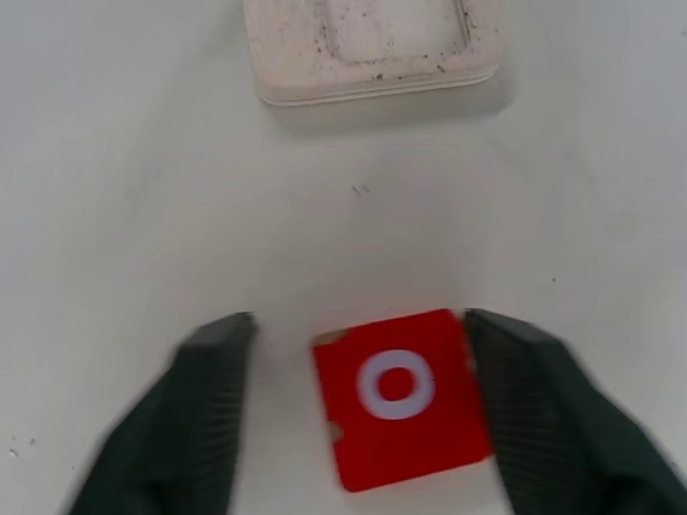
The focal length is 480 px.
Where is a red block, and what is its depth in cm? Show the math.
Pixel: (398, 384)
Endpoints: (384, 321), (418, 475)
Apparent span = sqrt((418 - 384)^2 + (475 - 321)^2) = 158 px
Actual span: about 3.3 cm
Depth = focal length * actual span / apparent span = 480 * 3.3 / 158 = 10.0 cm
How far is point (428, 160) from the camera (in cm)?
12.6
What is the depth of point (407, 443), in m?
0.100
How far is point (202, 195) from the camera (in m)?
0.121
